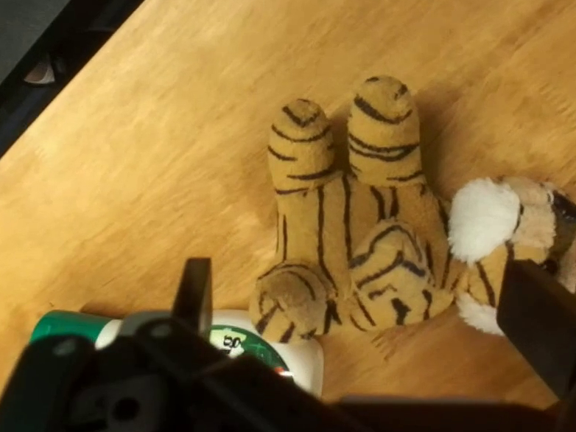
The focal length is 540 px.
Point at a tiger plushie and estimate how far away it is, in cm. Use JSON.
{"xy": [384, 259], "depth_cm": 17.0}
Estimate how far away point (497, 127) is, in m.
0.242
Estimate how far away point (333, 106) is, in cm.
26.2
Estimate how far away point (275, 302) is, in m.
0.185
